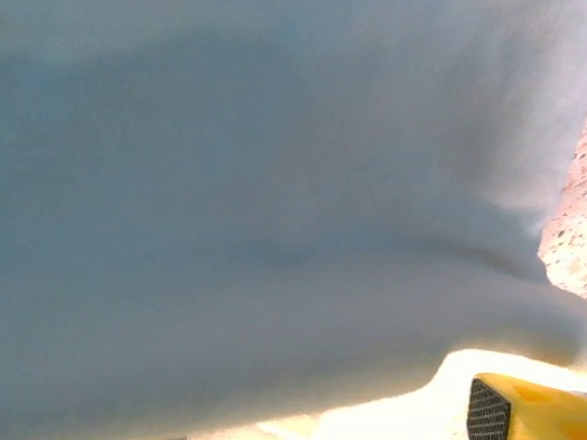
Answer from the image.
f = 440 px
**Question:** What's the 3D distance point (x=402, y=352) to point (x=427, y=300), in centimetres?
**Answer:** 1.1 centimetres

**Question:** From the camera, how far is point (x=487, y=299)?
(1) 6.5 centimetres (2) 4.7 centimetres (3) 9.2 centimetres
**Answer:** (3)

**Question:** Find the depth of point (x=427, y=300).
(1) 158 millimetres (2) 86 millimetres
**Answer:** (2)

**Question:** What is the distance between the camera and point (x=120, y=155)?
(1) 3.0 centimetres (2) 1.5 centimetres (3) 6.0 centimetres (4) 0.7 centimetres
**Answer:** (3)

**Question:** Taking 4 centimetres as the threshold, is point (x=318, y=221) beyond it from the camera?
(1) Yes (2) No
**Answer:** (1)

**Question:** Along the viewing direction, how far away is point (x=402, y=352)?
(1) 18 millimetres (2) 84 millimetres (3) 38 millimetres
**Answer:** (2)

